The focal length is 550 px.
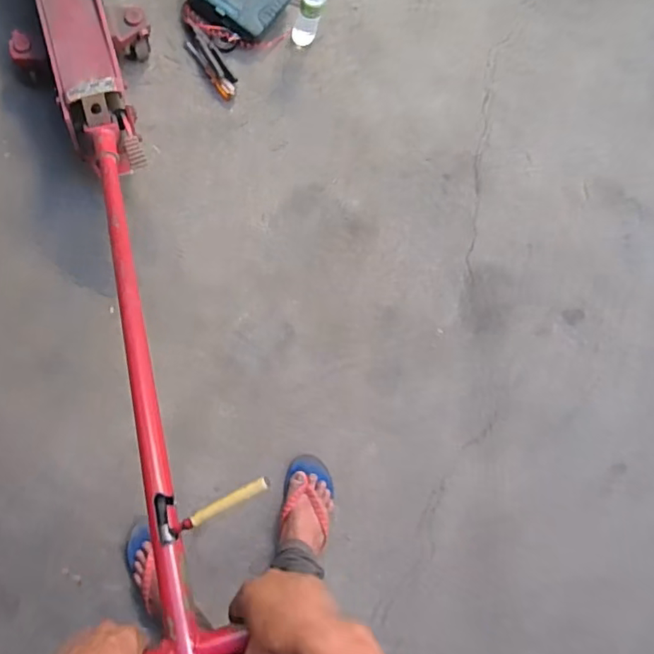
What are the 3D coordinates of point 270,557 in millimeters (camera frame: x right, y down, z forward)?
(-131, 472, 1185)

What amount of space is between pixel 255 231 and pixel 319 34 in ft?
1.846

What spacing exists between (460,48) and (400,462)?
1.009 m

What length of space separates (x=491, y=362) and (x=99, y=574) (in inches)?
38.22

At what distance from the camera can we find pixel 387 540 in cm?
127.2

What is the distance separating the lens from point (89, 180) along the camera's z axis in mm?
1145

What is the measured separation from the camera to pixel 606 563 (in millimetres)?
1390

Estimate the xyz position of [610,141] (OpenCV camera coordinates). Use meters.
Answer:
(0.661, -0.461, 1.483)

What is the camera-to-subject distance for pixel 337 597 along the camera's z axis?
4.030ft

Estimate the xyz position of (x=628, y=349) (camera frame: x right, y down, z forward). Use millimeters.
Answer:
(645, 37, 1428)

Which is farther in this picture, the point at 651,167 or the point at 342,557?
the point at 651,167

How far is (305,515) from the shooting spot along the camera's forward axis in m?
1.182

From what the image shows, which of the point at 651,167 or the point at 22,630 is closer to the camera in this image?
the point at 22,630

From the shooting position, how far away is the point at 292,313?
1278 millimetres

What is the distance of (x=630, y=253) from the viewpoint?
144.7 cm

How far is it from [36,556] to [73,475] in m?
0.173

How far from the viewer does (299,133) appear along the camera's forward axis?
131.0cm

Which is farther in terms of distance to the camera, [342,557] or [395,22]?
[395,22]

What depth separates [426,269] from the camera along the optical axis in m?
1.350

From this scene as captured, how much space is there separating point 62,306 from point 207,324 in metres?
0.329

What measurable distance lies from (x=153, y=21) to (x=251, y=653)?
1.353 m
